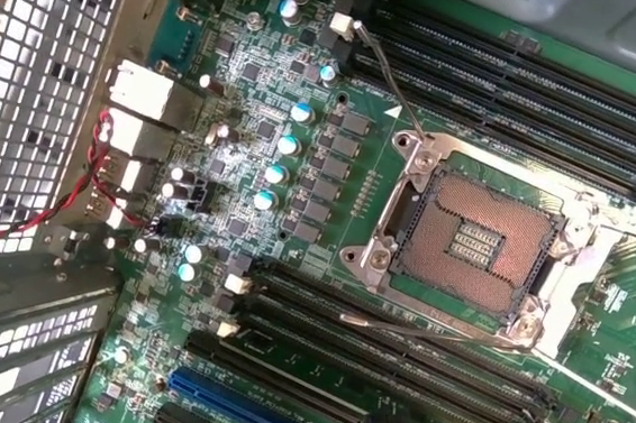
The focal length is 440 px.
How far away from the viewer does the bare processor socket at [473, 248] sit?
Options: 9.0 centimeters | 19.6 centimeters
19.6 centimeters
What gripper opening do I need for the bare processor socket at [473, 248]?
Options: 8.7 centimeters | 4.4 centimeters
8.7 centimeters
